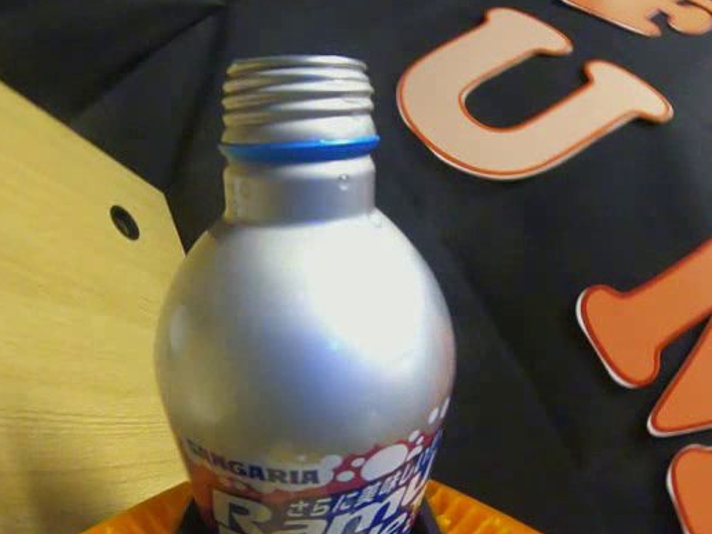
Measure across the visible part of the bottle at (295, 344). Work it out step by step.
Actual size ≈ 5.9 cm
Opposite edges: (163, 309), (451, 387)
Size in the image = sqrt((451 - 163)^2 + (387 - 309)^2) = 298 px
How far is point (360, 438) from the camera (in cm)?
7.4
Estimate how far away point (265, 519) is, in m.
0.085
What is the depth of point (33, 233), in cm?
35.6
